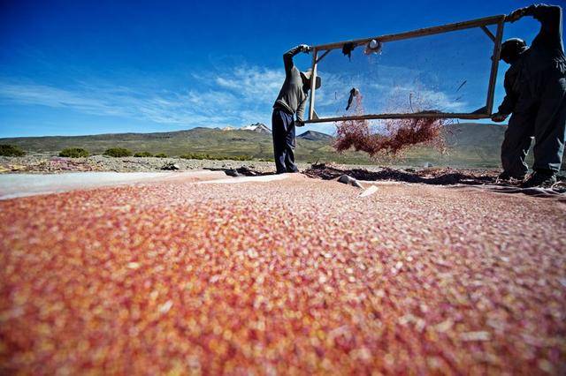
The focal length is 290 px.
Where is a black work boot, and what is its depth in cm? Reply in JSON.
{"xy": [540, 179], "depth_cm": 263.1}
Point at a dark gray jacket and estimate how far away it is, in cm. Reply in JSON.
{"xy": [535, 62], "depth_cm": 275.2}
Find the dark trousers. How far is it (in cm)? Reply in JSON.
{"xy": [539, 128], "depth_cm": 272.8}
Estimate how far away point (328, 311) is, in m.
1.032
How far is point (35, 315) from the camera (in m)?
0.937
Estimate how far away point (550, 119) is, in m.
2.656
